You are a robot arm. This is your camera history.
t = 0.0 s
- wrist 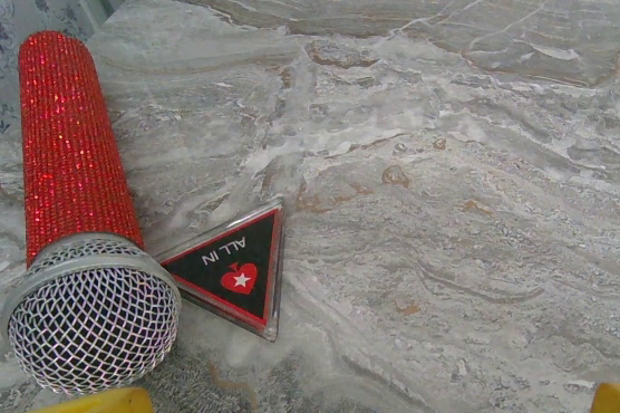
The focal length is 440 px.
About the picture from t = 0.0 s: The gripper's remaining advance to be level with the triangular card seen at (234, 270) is 8.9 centimeters.
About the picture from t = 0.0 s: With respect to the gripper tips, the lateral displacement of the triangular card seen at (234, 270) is 5.5 centimeters left.
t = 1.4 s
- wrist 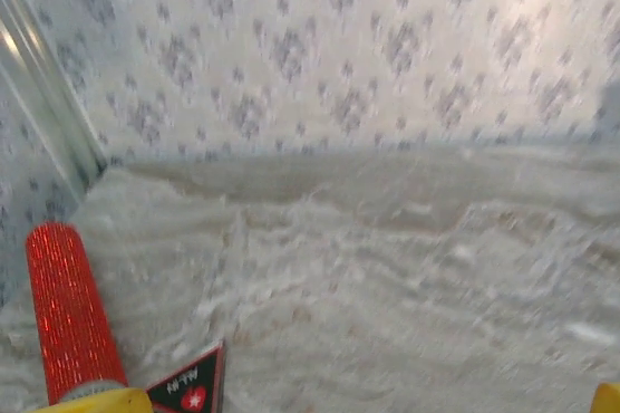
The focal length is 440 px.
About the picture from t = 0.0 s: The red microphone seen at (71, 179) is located 15.7 centimeters from the end effector's fingertips.
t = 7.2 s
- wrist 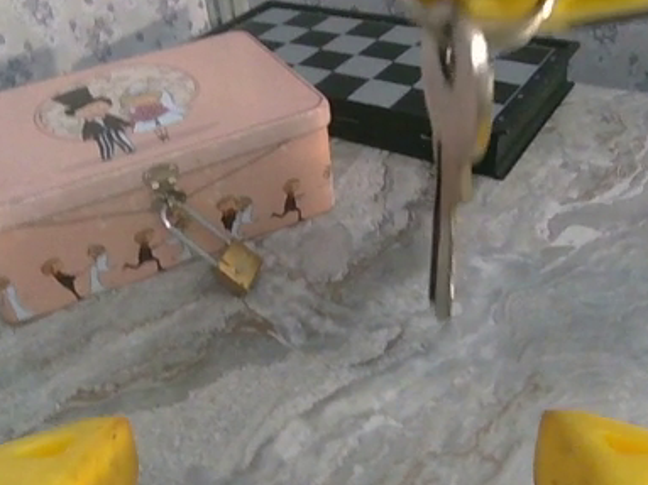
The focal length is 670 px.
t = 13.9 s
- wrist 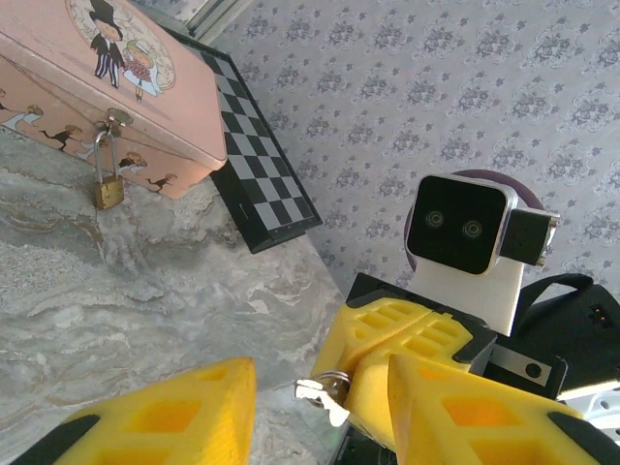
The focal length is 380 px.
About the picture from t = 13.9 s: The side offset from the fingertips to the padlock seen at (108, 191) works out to 20.1 centimeters left.
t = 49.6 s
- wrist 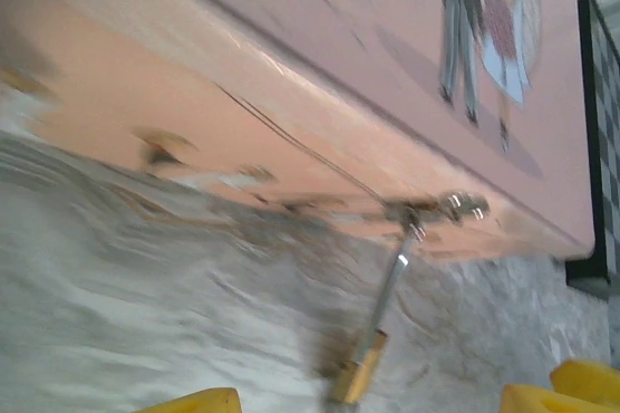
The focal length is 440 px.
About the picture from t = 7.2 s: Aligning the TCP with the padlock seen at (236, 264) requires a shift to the left.
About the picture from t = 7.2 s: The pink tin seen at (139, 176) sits 33.6 centimeters from the gripper's fingertips.
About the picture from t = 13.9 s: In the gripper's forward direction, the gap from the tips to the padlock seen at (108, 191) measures 27.1 centimeters.
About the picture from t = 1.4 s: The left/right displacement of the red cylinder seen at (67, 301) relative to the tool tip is 20.0 centimeters left.
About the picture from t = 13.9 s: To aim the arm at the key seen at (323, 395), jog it 0.1 centimeters right and 2.0 centimeters down.
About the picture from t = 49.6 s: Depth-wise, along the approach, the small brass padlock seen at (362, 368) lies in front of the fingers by 6.9 centimeters.
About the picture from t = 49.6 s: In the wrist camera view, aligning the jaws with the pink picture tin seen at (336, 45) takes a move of 0.7 centimeters left and 7.0 centimeters up.
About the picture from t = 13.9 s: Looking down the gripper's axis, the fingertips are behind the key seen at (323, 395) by 1.1 centimeters.
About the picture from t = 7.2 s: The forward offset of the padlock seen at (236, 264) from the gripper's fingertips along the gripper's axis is 29.4 centimeters.
